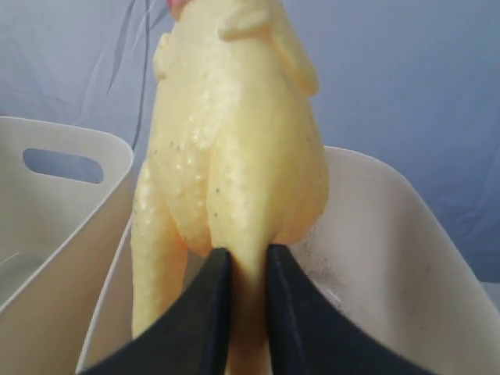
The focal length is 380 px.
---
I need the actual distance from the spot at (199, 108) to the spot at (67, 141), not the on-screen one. 242 mm
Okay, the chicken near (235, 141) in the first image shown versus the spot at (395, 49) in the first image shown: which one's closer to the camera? the chicken near (235, 141) in the first image shown
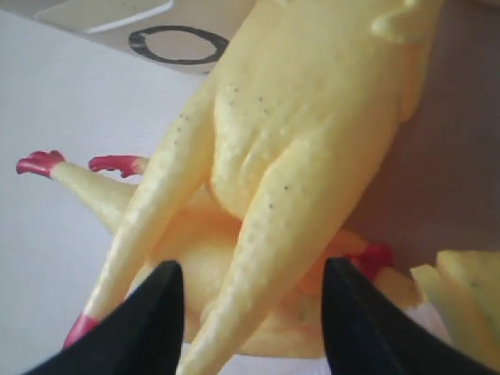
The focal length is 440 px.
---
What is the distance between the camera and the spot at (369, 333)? 81 mm
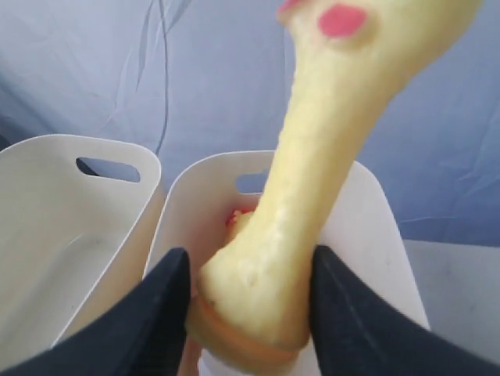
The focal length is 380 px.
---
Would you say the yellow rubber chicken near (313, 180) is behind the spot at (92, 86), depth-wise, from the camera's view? nope
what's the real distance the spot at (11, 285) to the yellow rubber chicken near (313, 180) 425 mm
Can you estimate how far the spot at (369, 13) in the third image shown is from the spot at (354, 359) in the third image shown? 77 mm
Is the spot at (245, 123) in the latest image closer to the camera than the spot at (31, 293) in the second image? nope
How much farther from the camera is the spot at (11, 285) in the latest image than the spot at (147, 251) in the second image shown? 226 mm
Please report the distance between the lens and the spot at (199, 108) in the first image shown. 132 mm
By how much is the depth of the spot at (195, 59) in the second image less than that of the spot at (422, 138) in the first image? 183 mm
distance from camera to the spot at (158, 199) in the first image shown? 149 mm
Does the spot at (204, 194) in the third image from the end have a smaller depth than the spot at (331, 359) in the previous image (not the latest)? nope
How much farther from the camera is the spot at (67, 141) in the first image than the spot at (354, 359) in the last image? 256 mm
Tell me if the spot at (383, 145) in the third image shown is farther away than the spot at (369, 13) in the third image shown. yep
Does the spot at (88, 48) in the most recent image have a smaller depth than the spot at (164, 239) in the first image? nope
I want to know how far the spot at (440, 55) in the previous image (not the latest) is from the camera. 213 mm
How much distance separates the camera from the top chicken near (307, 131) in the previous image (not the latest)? 151 mm
